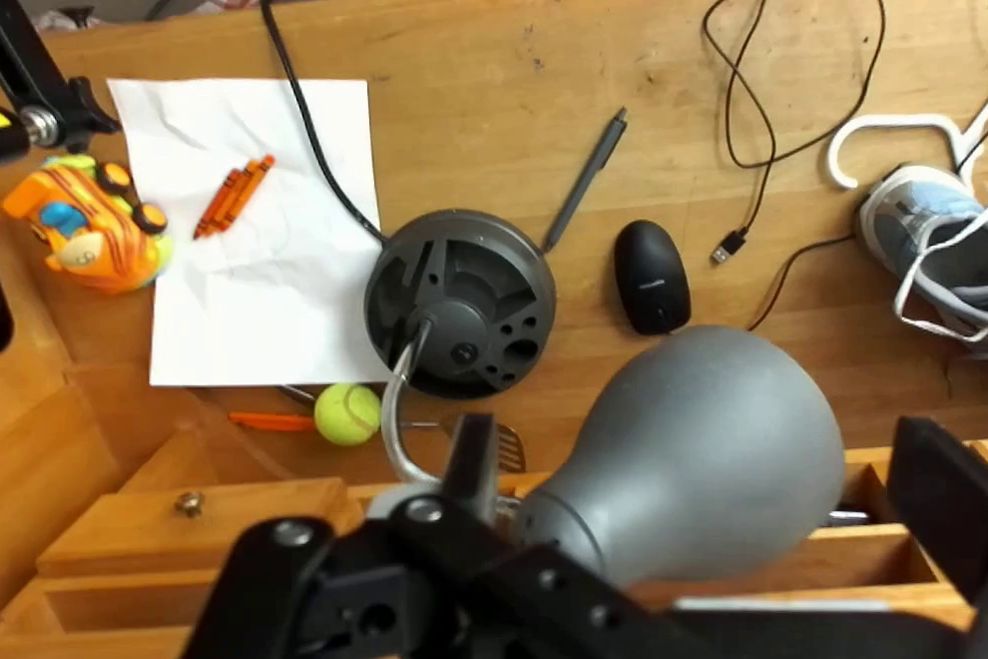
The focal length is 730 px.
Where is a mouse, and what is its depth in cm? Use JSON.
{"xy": [653, 278], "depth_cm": 63.9}
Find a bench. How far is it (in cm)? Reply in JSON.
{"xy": [497, 70], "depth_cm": 59.1}
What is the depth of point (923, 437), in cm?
14.6
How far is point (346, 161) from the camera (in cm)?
62.4
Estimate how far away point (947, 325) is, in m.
0.598
